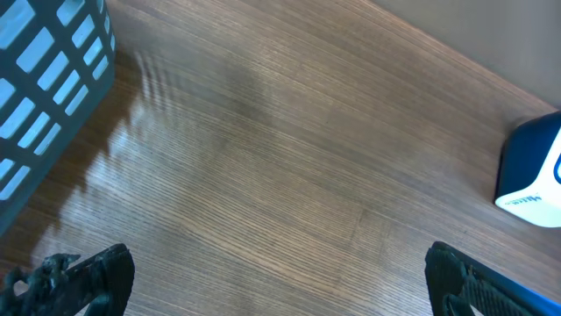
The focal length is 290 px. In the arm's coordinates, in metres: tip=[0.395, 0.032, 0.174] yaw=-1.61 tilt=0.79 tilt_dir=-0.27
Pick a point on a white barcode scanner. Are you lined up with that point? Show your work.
White barcode scanner: at (529, 181)
Going straight down, the gripper lands at: (235, 252)
Offset right in the image ≈ 0.315 m
Offset up in the image ≈ 0.074 m
Image right, in the arm's axes = (cos(yaw), sin(yaw)) = (cos(-1.61), sin(-1.61)) = (-0.039, -0.999)
Image up, in the arm's axes = (-sin(yaw), cos(yaw)) = (0.999, -0.039)
Move = offset right * image right + offset up * image up = 0.315 * (-0.039, -0.999) + 0.074 * (0.999, -0.039) = (0.062, -0.318) m
Goal = tip + move = (0.395, 0.032) + (0.062, -0.318) = (0.457, -0.286) m
Distance to move = sqrt(0.062^2 + (-0.318)^2) = 0.324 m
Lined up (within 0.02 m)? 0.324 >= 0.02, so no
